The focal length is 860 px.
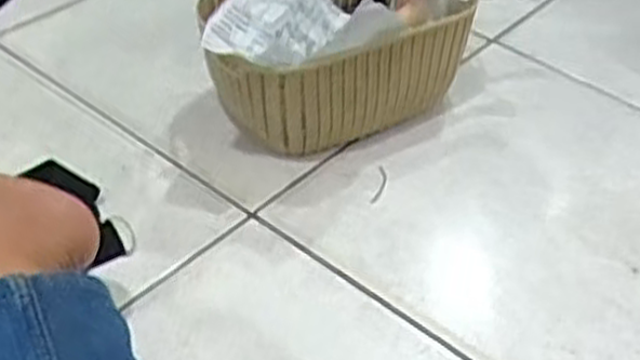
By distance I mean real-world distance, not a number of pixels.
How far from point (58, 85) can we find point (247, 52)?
25.0 centimetres

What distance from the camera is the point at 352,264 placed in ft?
2.351

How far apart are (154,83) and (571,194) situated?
1.412ft

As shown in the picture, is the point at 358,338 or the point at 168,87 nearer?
the point at 358,338

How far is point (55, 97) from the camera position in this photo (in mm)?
861

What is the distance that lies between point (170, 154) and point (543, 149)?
358 mm

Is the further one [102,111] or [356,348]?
[102,111]

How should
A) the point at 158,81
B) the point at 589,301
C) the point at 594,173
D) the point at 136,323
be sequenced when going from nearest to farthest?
1. the point at 136,323
2. the point at 589,301
3. the point at 594,173
4. the point at 158,81

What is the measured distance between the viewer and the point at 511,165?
82.1cm

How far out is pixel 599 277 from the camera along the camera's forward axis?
72.6 centimetres

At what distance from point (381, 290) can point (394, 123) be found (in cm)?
21.8

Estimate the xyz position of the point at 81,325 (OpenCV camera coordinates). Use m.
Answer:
(-0.134, 0.082, 0.488)

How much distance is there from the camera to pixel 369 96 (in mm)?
803

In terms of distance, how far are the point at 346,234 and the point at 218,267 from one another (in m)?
0.116

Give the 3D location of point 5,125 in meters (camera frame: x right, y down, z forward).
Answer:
(-0.303, -0.052, 0.831)

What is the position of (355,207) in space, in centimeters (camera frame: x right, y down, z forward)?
(3.1, 2.4, 76.5)

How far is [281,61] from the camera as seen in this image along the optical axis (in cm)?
72.4

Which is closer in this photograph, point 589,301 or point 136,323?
point 136,323

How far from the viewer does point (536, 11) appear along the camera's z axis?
97.3 cm

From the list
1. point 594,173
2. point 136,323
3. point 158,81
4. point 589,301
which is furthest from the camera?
point 158,81

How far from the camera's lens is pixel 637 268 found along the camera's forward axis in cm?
73.4

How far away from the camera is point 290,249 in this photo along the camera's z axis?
2.376 ft

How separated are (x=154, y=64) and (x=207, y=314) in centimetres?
36.4
